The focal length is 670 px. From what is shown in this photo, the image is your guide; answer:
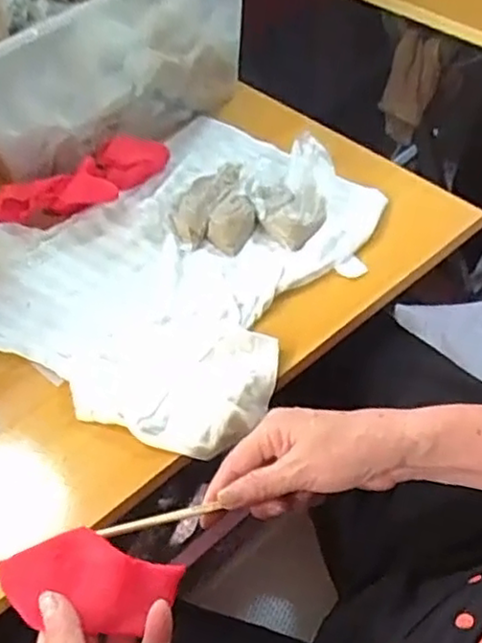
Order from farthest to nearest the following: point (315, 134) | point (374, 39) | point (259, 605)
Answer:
point (374, 39), point (315, 134), point (259, 605)

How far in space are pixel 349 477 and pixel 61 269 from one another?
31.8cm

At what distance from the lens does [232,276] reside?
55.6 centimetres

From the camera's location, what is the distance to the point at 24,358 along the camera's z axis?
525mm

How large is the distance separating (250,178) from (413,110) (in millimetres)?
410

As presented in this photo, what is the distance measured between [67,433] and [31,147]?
273mm

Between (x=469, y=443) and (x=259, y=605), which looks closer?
(x=469, y=443)

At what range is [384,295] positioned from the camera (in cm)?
54.5

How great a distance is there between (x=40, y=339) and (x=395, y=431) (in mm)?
289

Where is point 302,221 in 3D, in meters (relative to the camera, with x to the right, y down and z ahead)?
(0.052, -0.077, 0.579)

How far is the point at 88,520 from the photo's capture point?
0.435m

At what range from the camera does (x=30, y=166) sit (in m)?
0.631

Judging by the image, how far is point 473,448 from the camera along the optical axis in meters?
0.386

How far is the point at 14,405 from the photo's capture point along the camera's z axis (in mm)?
500

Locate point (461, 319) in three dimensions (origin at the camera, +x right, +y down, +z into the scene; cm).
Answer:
(27.4, 0.1, 83.4)

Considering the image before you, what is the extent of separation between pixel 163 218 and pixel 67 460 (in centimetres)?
23.6

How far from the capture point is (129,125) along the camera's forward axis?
682 mm

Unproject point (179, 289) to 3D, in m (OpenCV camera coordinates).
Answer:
(-0.048, -0.021, 0.556)

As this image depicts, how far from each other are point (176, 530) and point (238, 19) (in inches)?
24.94

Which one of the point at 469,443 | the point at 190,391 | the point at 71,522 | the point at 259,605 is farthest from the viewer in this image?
the point at 259,605

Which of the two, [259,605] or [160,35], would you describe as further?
[160,35]

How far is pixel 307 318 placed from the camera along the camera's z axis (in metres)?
0.527

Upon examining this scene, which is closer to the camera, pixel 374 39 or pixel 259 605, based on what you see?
pixel 259 605
